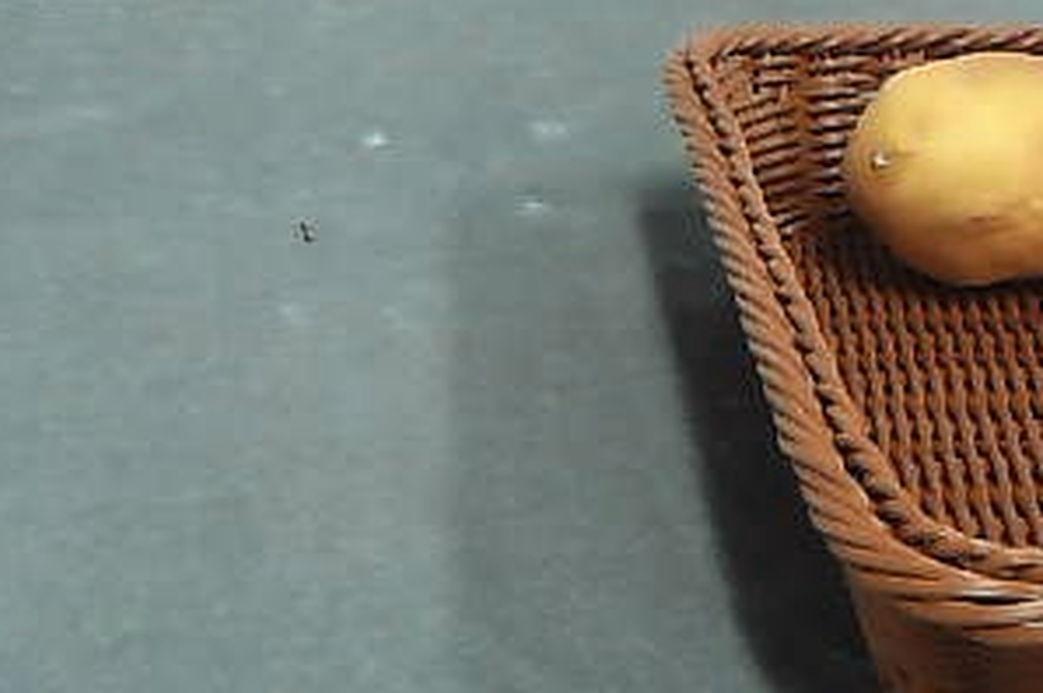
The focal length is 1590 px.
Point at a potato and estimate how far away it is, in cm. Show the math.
Location: (985, 162)
Endpoints: (997, 54), (997, 281)
Size in the image = 281 - 54 = 227 px
Actual size ~ 6.2 cm
Distance = focal length * actual size / size in the image = 1590 * 6.2 / 227 = 43.4 cm
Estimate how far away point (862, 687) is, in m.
0.325
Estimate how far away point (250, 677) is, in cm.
32.8
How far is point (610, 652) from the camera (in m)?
0.335
